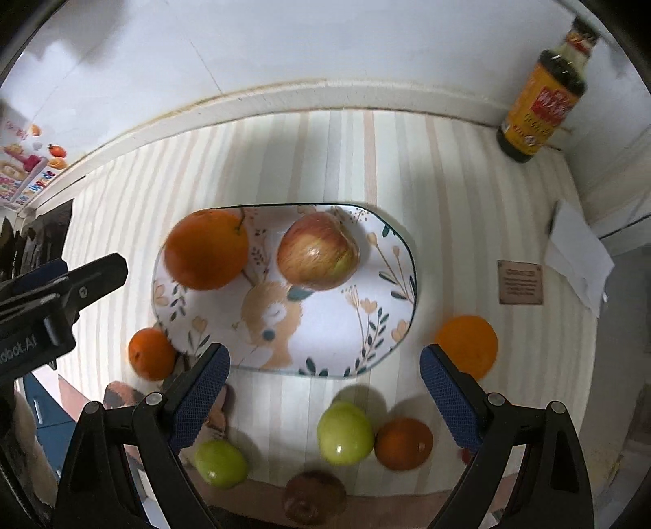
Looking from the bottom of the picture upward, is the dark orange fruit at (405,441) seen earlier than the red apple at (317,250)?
Yes
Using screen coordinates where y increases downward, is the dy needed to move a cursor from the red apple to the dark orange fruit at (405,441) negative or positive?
Positive
